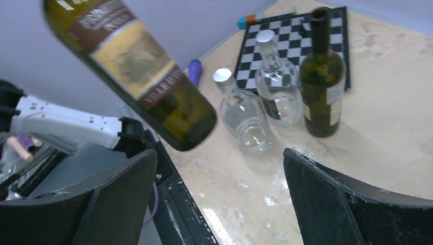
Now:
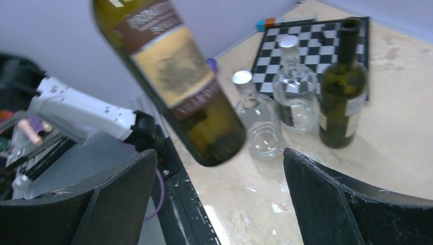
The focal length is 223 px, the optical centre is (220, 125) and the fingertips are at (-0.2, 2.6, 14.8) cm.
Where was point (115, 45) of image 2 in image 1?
[74, 49]
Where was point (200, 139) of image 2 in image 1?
[175, 129]
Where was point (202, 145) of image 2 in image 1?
[178, 134]
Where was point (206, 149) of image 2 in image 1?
[183, 137]
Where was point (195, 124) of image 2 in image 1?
[168, 116]
